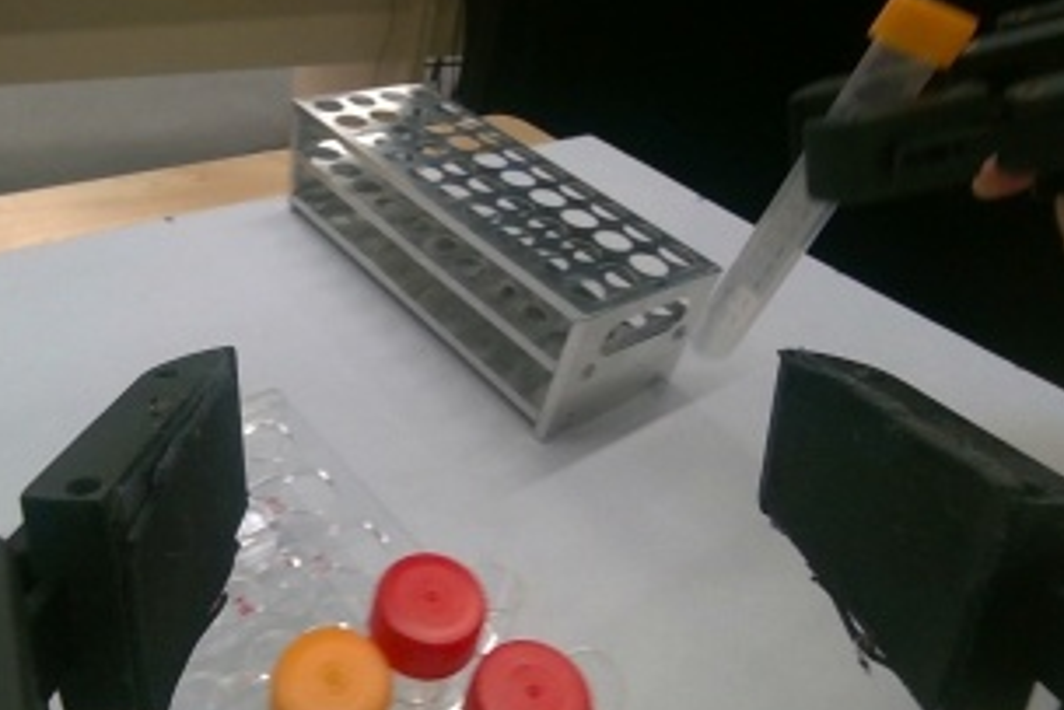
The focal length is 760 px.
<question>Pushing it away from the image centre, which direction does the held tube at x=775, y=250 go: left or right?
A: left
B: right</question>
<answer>B</answer>
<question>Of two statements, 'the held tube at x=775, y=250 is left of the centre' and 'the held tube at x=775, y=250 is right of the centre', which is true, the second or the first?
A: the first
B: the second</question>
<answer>B</answer>
